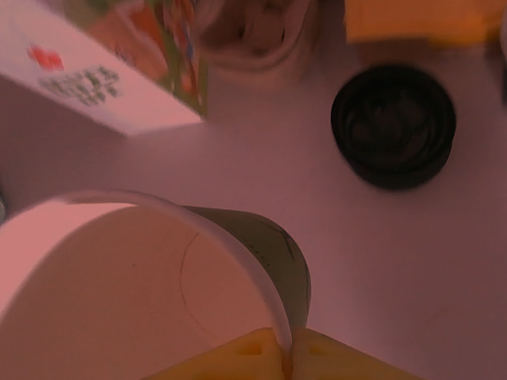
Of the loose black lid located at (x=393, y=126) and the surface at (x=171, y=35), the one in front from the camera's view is the loose black lid located at (x=393, y=126).
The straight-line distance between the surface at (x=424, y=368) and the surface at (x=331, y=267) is 112mm.
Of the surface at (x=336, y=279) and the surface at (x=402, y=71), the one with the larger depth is the surface at (x=336, y=279).
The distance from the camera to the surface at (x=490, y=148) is 336mm.
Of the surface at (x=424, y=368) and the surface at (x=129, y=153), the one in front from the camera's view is the surface at (x=424, y=368).
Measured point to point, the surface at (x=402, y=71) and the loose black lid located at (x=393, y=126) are 41mm apart.
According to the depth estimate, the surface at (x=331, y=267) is 370mm from the camera.
